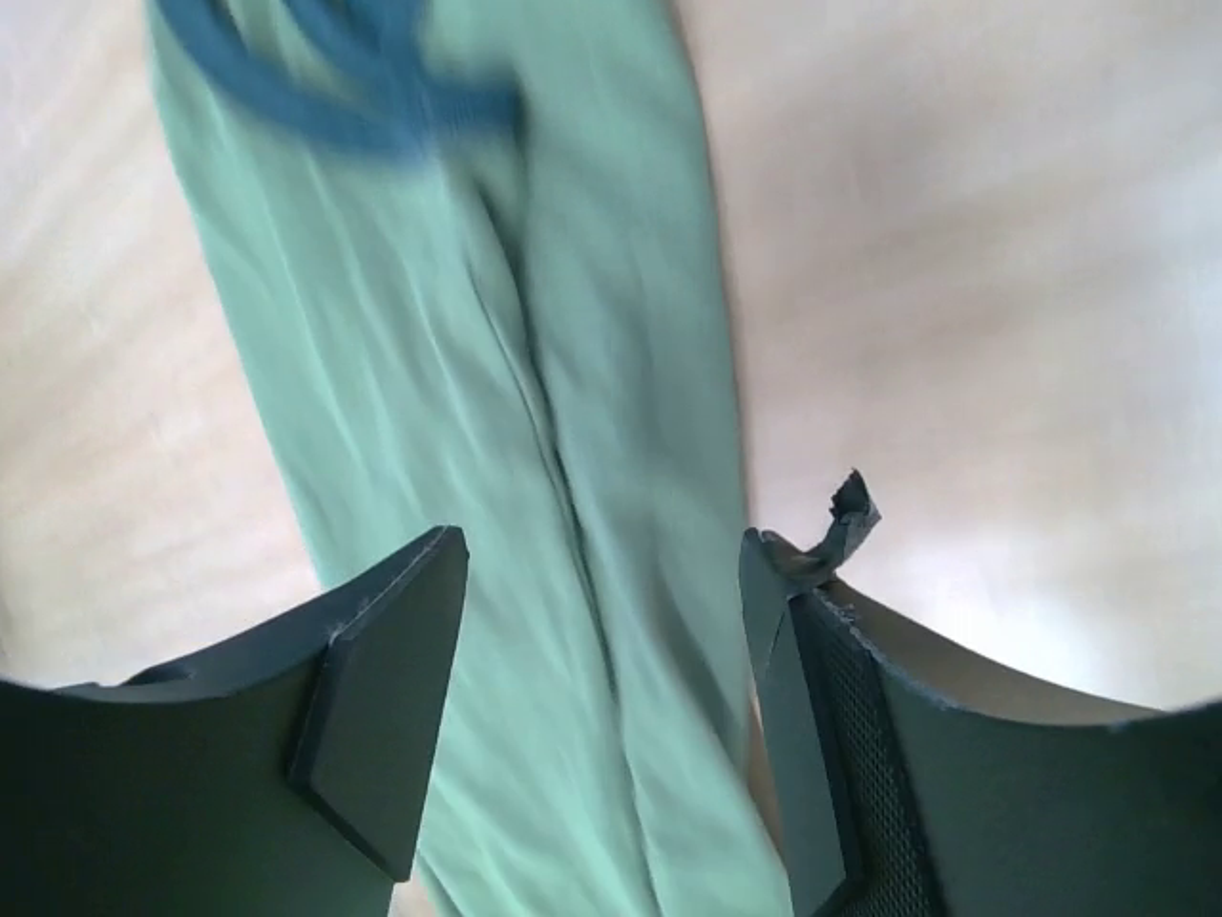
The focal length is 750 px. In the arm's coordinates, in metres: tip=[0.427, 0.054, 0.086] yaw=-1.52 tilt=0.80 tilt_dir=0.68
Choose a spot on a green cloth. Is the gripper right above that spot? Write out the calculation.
Green cloth: at (482, 333)
Going straight down, the gripper lands at: (737, 466)
Gap right in the image ≈ -0.075 m
Gap up in the image ≈ 0.034 m
Image right, in the arm's axes = (cos(yaw), sin(yaw)) = (cos(-1.52), sin(-1.52)) = (0.051, -0.999)
Image up, in the arm's axes = (-sin(yaw), cos(yaw)) = (0.999, 0.051)
Move = gap right × image right + gap up × image up = -0.075 × (0.051, -0.999) + 0.034 × (0.999, 0.051) = (0.030, 0.077) m
Target = tip + move = (0.427, 0.054) + (0.030, 0.077) = (0.457, 0.131) m
Distance to move = √(0.030² + 0.077²) = 0.083 m
Lined up (within 0.02 m)? 0.083 ≥ 0.02, so no
